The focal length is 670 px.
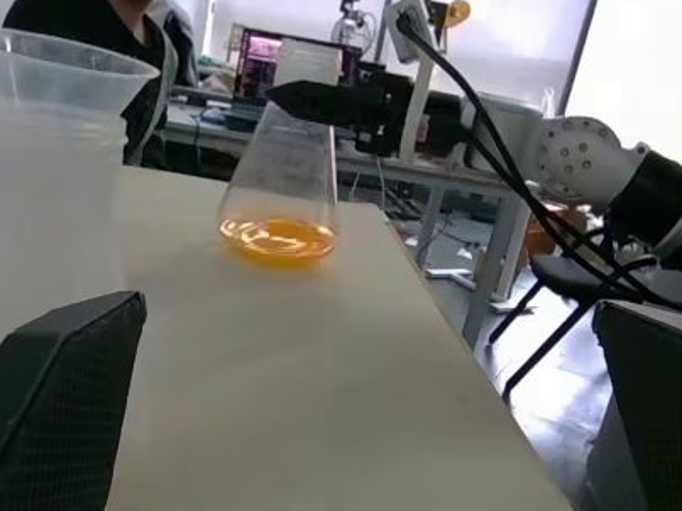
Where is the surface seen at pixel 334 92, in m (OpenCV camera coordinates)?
(-0.006, -0.118, 0.490)

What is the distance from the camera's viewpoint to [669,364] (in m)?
0.082

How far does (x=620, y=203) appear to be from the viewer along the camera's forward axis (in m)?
0.452

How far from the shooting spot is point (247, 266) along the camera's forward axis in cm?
52.1

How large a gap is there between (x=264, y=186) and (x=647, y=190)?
264 millimetres

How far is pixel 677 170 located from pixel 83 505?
46.1 cm

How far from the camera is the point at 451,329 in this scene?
47.6 centimetres

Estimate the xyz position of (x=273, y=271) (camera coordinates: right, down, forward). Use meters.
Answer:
(-0.054, 0.013, 0.521)

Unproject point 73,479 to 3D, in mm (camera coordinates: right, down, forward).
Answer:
(-29, 24, 71)

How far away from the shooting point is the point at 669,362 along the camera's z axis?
82mm

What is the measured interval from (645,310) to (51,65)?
0.147 m

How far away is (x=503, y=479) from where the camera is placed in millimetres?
310

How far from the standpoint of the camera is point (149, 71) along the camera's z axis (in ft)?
0.635

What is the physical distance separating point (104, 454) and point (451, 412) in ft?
0.992

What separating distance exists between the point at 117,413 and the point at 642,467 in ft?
0.231

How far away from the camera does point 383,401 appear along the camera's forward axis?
1.173 feet

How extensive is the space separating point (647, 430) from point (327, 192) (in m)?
0.436

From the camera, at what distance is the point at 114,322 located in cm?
8.7
